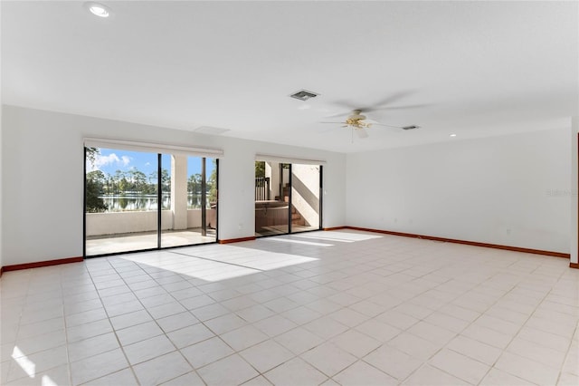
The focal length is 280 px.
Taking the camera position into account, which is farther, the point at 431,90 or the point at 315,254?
the point at 315,254

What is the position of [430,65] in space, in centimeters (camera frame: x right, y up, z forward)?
(140, 127, 278)

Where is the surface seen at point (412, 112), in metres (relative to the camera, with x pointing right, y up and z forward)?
(1.93, 1.26, 4.39)

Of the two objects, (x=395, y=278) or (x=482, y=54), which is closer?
(x=482, y=54)

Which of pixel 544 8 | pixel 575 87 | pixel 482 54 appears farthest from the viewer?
pixel 575 87

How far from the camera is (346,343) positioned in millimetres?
2295

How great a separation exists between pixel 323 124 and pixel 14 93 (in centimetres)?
452

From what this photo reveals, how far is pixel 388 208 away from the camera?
26.4ft

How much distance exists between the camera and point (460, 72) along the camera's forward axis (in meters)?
2.93

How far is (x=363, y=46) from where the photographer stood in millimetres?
2434

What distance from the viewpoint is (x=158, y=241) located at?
5.66 meters

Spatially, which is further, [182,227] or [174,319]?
[182,227]

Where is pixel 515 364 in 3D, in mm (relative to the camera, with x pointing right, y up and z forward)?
(1652, -1254, 2037)

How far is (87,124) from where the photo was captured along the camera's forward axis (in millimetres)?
4793

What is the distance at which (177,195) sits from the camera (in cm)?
624

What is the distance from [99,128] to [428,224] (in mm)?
7560

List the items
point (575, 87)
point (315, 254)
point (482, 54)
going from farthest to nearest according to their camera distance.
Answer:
point (315, 254) → point (575, 87) → point (482, 54)

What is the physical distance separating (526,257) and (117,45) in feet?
23.3

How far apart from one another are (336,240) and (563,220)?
14.5ft

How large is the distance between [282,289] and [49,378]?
2260 millimetres

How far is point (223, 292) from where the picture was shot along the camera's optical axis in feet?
11.2

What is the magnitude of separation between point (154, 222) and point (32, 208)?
1945mm

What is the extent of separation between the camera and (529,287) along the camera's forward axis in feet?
12.0
